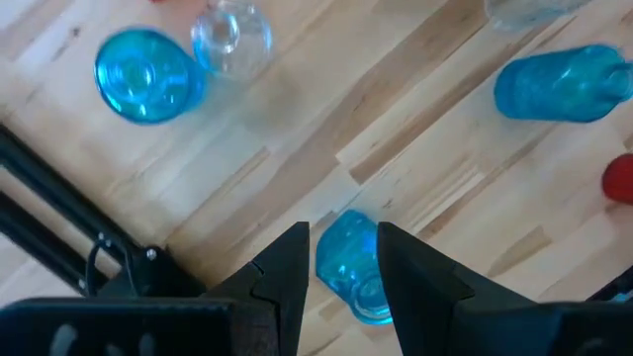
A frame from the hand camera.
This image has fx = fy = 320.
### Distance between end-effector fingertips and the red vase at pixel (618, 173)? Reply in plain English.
The fingertips are 41.1 cm from the red vase at pixel (618, 173).

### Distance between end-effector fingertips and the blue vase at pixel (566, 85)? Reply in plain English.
The fingertips are 25.8 cm from the blue vase at pixel (566, 85).

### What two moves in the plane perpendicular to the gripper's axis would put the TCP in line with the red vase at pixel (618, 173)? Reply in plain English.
The in-plane displacement from the gripper axis to the red vase at pixel (618, 173) amounts to 32.6 cm right and 5.9 cm down.

